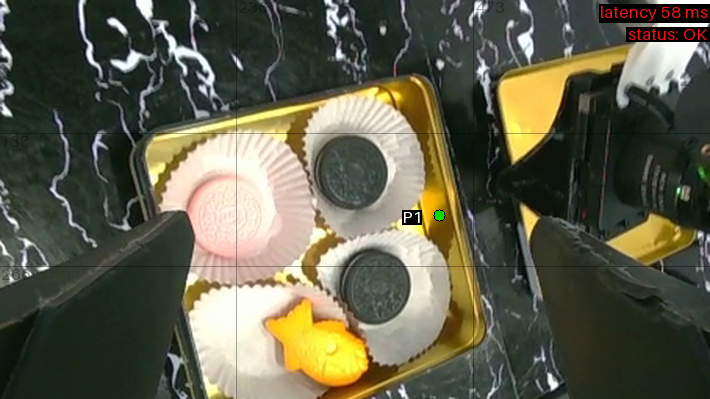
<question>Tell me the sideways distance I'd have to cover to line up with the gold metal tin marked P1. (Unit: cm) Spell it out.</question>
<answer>right: four centimetres</answer>
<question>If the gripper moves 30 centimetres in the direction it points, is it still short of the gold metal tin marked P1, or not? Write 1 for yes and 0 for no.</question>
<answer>0</answer>
